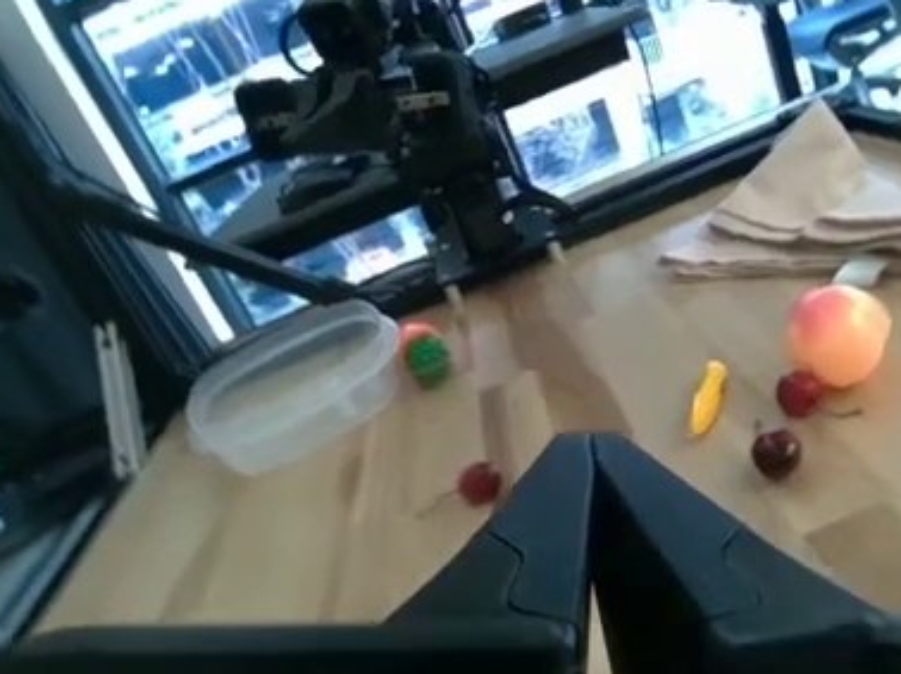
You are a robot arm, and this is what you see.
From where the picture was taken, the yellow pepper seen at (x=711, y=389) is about 42cm away.
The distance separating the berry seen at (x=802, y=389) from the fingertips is 30cm.
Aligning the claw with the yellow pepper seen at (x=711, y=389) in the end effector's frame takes 9cm right and 12cm down.
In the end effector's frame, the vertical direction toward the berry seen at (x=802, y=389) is down.
